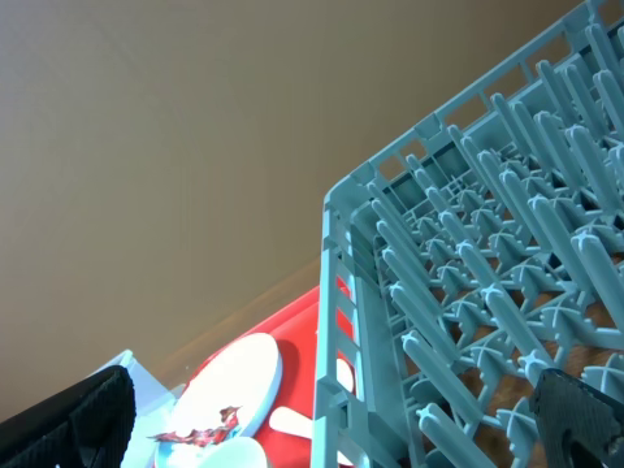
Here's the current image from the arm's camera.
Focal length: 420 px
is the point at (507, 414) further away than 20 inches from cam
nope
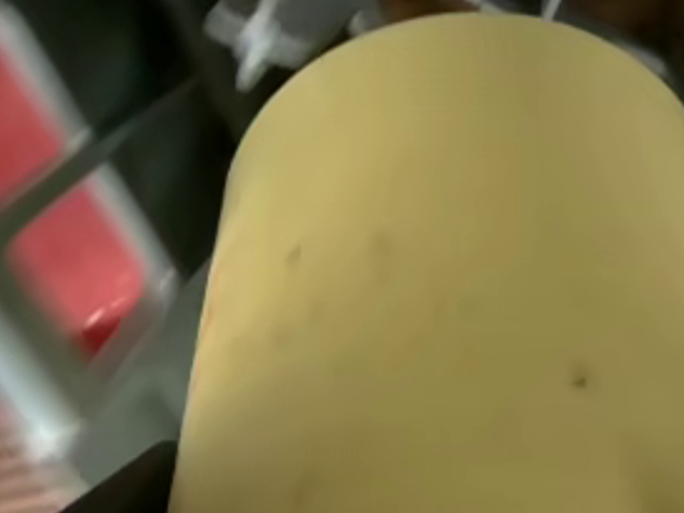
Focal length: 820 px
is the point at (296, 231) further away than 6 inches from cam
nope
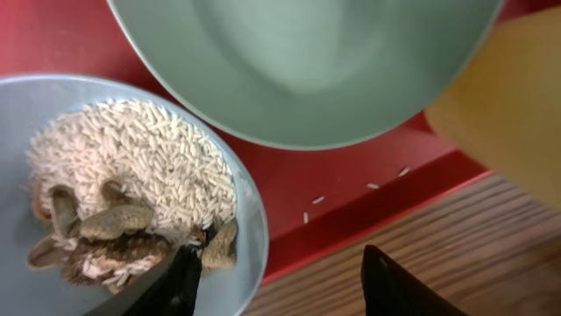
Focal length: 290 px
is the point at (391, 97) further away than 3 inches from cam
yep
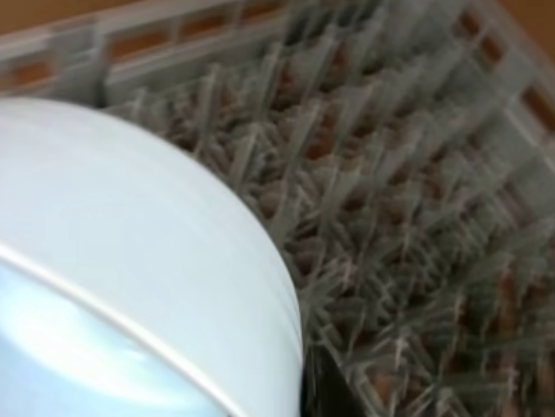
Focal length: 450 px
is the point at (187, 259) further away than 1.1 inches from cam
yep
